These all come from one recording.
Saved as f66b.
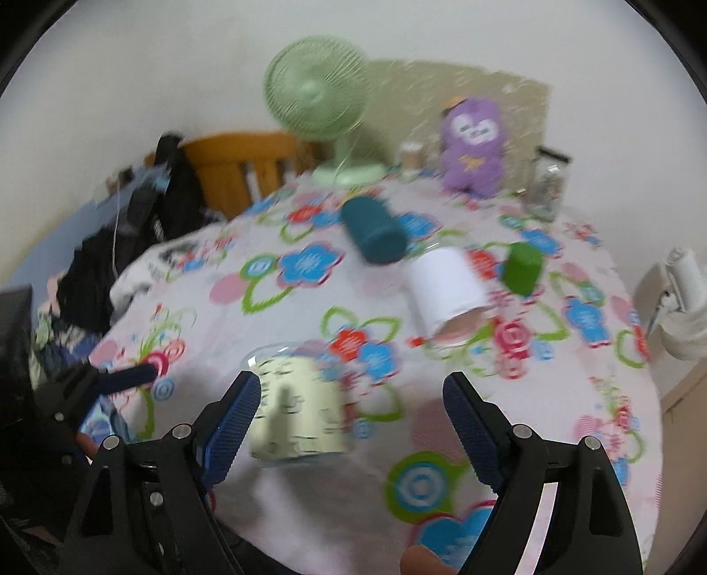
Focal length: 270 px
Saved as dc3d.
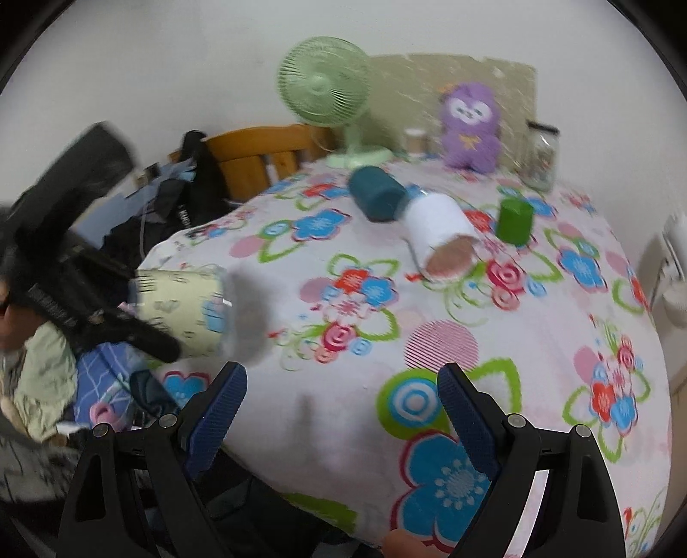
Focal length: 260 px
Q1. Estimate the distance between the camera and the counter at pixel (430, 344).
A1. 0.199 meters

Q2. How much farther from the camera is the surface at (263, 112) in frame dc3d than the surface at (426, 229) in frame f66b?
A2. 0.336 meters

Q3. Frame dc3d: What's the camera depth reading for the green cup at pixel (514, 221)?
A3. 0.260 meters

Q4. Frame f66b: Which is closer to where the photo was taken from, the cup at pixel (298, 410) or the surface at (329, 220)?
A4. The cup at pixel (298, 410)

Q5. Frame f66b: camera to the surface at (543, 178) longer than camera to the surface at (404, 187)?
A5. Nope

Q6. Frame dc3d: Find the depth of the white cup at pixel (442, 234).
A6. 0.211 meters

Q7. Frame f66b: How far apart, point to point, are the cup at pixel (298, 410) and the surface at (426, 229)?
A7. 0.335 meters

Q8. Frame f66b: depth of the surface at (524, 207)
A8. 0.449 meters

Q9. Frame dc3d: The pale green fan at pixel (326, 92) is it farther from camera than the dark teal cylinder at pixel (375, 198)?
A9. Yep

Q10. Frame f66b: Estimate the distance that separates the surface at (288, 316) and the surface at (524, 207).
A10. 0.497 meters

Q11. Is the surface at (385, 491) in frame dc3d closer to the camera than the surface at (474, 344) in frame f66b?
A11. Yep

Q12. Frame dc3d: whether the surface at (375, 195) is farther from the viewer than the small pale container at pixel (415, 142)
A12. Nope

